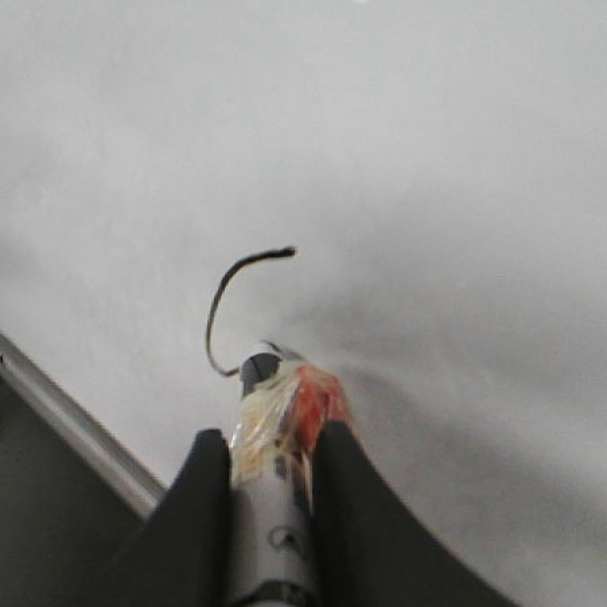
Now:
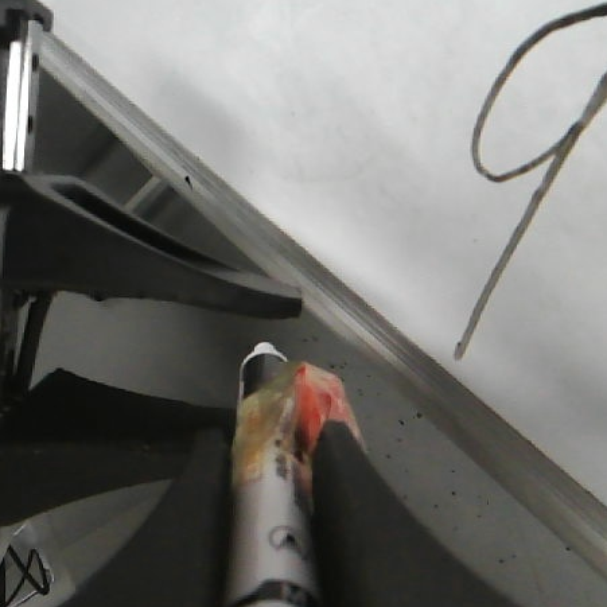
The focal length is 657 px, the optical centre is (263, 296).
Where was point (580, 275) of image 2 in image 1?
hidden
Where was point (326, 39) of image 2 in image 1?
[95, 255]
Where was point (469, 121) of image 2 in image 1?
[202, 327]
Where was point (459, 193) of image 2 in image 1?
[205, 381]
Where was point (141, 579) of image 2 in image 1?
on the gripper
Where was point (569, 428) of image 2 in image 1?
hidden
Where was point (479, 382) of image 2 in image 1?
hidden
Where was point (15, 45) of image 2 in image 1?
moved
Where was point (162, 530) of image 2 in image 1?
on the gripper
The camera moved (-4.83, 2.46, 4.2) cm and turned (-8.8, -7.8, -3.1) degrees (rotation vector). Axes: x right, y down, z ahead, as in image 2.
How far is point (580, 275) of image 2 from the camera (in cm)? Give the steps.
In image 1: hidden, so can't triangulate
Estimated depth ≈ 18.3 cm
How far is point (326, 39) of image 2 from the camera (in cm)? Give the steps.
In image 1: (95, 255)
Lens distortion: small
With the camera's turn undone = (95, 255) rotated by (8.8, 7.8, 3.1) degrees = (190, 147)
Parallax in x = 190 − 326 = -136 px
Pixels from centre = 190 − 263 = -73 px
Depth = (focal length × move right − pixels from centre × move ahead) ÷ parallax = (657 × (-4.83) − (-73) × 4.2) ÷ (-136) = (-3173.31 − (-306.6)) ÷ (-136) = -2866.71 ÷ (-136) = 21.1 cm
